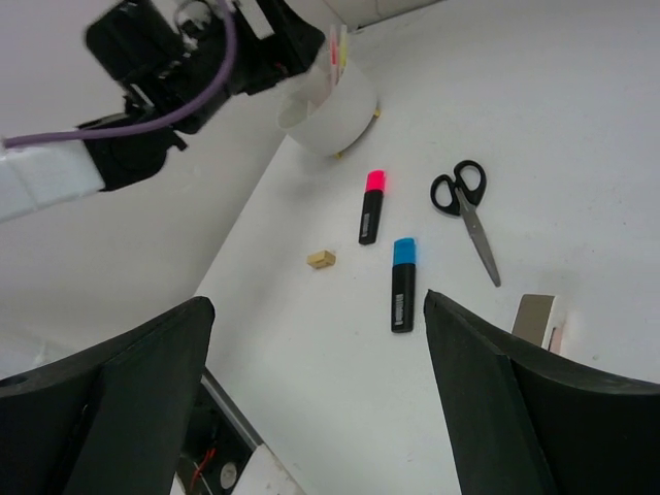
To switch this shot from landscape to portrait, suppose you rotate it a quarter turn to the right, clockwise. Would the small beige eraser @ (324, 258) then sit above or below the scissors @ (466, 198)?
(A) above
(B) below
(A) above
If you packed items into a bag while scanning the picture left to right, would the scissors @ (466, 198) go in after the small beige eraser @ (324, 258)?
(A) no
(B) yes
(B) yes
